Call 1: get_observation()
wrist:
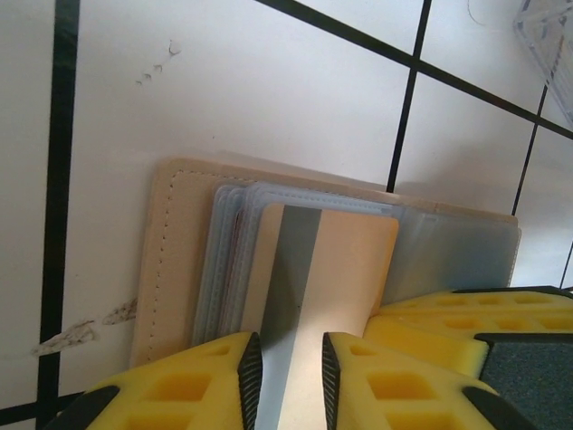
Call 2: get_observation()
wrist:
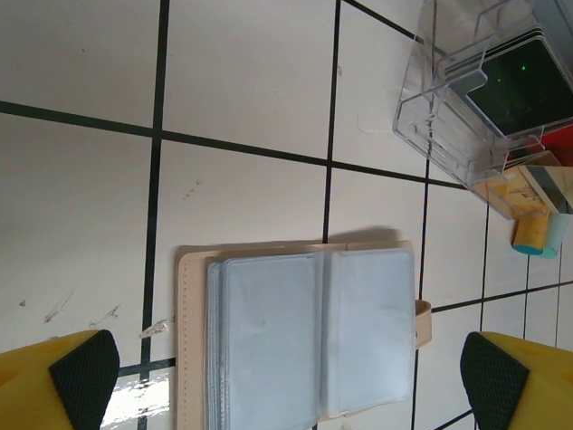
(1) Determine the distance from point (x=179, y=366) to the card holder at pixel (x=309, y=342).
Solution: 70 millimeters
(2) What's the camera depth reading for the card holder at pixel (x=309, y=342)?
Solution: 193 millimeters
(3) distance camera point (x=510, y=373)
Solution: 74 millimeters
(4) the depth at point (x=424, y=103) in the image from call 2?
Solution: 256 millimeters
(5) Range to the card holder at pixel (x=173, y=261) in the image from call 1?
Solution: 85 millimeters
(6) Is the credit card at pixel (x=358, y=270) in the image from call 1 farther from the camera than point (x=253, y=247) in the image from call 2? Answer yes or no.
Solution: no
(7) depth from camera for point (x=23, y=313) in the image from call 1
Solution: 72 millimeters
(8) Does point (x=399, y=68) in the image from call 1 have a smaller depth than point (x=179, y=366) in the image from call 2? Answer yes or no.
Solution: yes
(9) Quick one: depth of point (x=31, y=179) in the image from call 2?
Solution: 126 millimeters
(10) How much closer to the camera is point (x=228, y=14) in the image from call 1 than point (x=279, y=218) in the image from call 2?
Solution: 108 millimeters
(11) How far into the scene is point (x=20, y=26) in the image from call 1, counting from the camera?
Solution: 63 millimeters
